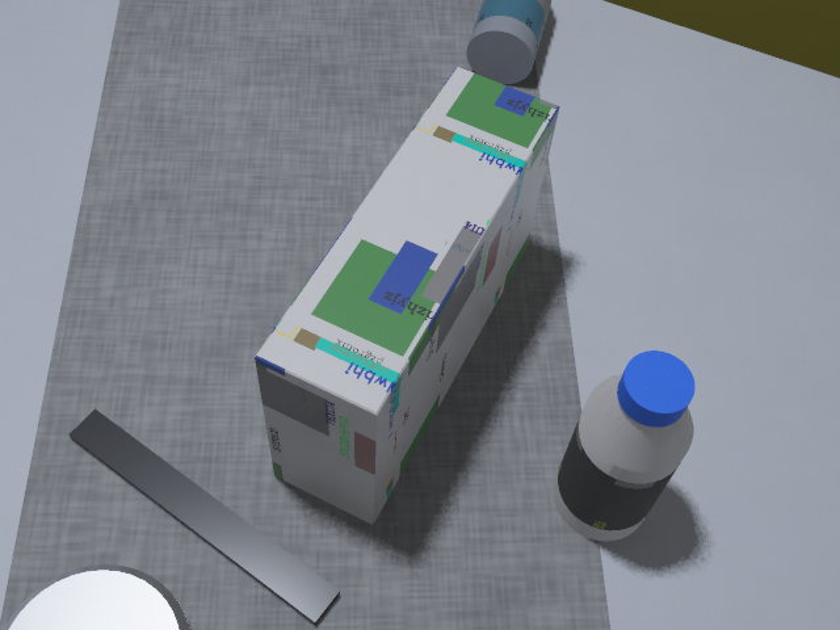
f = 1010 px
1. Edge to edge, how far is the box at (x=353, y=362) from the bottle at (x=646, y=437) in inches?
About 2.8 inches.
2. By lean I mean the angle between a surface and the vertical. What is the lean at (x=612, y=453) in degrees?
About 24°.
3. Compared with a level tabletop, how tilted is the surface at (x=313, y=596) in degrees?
About 0°.
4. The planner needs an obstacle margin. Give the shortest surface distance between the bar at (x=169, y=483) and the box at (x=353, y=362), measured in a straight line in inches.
About 1.1 inches.
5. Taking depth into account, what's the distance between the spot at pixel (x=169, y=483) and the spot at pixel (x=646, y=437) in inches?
About 9.4 inches.
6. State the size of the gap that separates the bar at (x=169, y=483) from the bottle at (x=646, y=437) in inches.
About 4.7 inches.
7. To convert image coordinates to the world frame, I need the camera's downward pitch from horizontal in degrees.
About 57°.
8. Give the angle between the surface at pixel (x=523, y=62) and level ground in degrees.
About 90°.
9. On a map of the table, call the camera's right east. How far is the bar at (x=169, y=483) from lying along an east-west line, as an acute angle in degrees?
About 36°.
